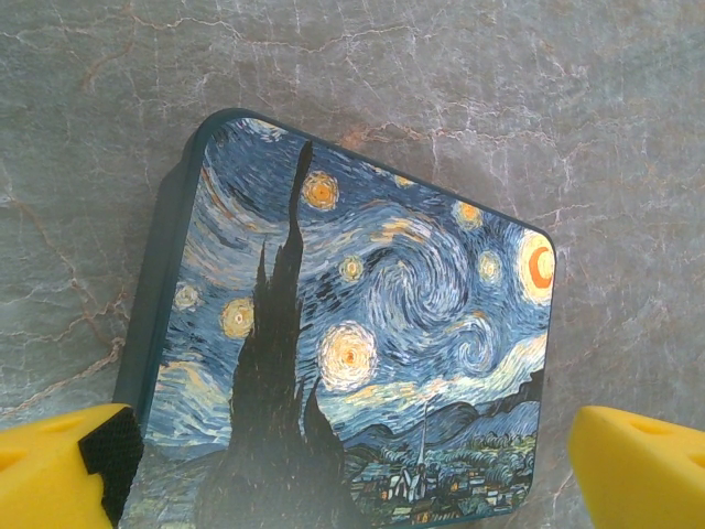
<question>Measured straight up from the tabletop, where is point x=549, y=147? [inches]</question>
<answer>0.0 inches</answer>
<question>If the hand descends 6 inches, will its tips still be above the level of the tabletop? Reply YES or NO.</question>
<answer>NO</answer>
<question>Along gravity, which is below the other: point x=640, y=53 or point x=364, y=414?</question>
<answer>point x=640, y=53</answer>
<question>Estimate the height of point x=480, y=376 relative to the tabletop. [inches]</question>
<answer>2.9 inches</answer>
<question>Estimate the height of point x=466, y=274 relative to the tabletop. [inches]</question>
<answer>3.0 inches</answer>
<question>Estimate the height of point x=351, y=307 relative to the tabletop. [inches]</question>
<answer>2.9 inches</answer>
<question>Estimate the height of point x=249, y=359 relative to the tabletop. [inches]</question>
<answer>2.9 inches</answer>
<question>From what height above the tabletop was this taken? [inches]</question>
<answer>7.7 inches</answer>
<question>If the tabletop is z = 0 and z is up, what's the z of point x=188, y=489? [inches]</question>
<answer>2.9 inches</answer>
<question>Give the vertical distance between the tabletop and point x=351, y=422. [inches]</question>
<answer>2.9 inches</answer>
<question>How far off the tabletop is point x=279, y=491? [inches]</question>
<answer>2.9 inches</answer>
